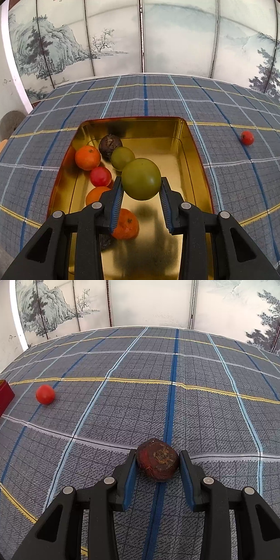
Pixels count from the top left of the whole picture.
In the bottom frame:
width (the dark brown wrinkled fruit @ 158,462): 1.4 inches.
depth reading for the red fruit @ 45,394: 6.2 inches.
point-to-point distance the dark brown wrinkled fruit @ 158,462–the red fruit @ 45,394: 7.5 inches.
